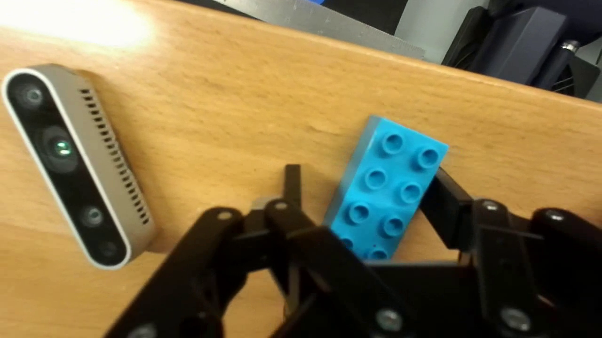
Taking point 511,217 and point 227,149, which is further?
point 227,149

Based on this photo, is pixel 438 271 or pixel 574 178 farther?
pixel 574 178

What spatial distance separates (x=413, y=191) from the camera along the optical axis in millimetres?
151

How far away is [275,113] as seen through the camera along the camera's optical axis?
0.159 metres

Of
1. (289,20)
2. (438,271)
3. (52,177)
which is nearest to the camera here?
(438,271)

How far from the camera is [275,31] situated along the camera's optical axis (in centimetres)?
14.9

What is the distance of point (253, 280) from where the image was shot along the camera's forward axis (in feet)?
0.632

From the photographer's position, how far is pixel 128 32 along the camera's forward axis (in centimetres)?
14.7

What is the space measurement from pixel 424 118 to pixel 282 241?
0.097 metres

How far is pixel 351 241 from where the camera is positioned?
0.155 metres

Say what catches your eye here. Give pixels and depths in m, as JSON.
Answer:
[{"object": "light-blue toy building brick", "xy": [385, 188], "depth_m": 0.150}]

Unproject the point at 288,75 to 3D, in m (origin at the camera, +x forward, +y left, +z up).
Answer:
(0.154, 0.006, 0.043)

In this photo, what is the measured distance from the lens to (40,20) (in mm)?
145

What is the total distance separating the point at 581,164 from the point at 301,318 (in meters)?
0.172

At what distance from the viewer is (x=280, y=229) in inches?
4.25

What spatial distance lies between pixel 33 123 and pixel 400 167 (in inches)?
5.86

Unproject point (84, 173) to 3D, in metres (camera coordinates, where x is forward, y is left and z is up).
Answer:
(0.141, 0.089, -0.001)

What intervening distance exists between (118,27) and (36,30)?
34 millimetres
